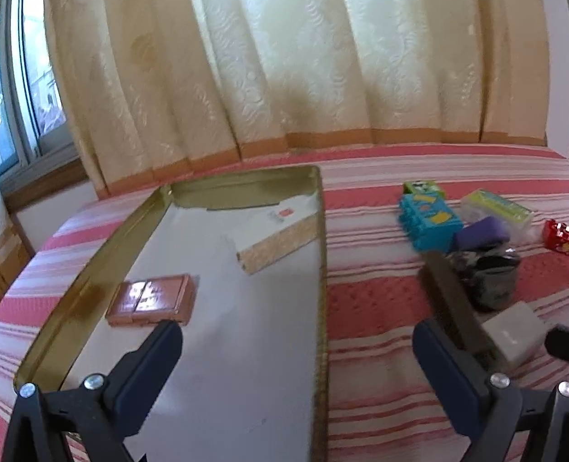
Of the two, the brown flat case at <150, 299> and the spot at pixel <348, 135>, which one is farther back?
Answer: The spot at pixel <348, 135>
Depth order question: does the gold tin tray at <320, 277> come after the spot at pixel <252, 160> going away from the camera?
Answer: No
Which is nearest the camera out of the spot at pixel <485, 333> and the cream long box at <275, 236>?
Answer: The spot at pixel <485, 333>
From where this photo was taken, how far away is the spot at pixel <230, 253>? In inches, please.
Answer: Roughly 10.1 in
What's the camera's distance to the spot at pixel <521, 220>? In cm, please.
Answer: Roughly 20.0 cm
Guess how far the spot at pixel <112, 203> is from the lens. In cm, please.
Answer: Roughly 47.8 cm
